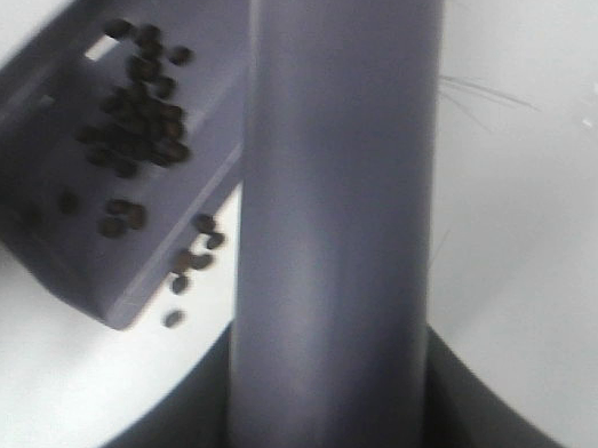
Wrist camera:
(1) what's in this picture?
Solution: A blurry close-up of a grey gripper part over a pale surface, with a grey tray of small dark bean-like pieces at the left and a few pieces lying outside it.
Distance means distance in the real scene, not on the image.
(2) If I drew a straight line from point [122, 312] to point [53, 321], how long would it be?
Solution: Estimated: 1.3 inches.
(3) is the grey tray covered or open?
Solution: It's open, with its contents in plain view.
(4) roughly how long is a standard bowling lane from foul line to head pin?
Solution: About 18 m (60 ft)
(5) how far apart the point at [336, 186] and the beans at [143, 129]
Solution: It comes to 7.6 inches.
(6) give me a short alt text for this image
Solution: Small dark beans in and beside a grey tray on a pale surface, with a grey gripper part in front.
(7) Which is closer: the beans at [143, 129], the point at [336, 186]?
Solution: The point at [336, 186], it seems.
